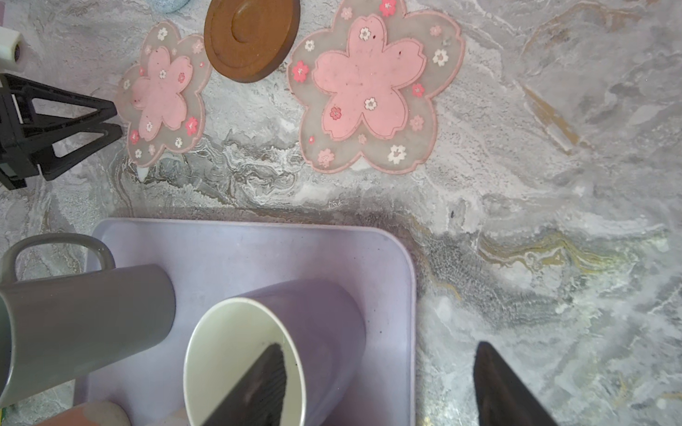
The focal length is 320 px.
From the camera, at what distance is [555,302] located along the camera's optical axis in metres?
0.188

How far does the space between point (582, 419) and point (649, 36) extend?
218 mm

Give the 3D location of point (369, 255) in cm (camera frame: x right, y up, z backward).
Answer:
(2.3, -2.9, -24.3)

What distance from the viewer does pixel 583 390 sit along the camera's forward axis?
0.598 ft

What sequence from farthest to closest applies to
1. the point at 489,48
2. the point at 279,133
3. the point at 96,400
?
the point at 96,400 > the point at 279,133 > the point at 489,48

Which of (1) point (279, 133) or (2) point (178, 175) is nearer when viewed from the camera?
(1) point (279, 133)

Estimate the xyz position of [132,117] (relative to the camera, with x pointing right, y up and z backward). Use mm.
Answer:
(-238, 106, -388)

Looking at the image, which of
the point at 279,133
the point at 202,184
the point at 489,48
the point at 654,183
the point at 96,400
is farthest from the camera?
the point at 96,400

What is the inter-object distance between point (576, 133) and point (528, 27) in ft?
0.248

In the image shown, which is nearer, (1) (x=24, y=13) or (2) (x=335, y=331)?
(2) (x=335, y=331)

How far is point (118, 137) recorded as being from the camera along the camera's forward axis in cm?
39.4

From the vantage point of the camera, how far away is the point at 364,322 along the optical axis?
9.67 inches

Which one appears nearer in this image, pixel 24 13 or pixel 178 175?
pixel 178 175

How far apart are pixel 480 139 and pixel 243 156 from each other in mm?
215

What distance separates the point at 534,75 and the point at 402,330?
189mm

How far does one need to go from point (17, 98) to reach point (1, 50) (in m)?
0.069

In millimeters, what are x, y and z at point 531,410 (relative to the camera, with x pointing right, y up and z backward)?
(41, -40, -68)

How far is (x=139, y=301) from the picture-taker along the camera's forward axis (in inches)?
12.41

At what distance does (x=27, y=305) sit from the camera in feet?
0.833

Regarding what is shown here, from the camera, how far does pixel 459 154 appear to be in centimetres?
21.5

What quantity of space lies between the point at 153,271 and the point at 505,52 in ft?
1.201

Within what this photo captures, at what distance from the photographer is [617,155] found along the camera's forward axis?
17.1cm

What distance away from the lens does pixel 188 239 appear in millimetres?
338
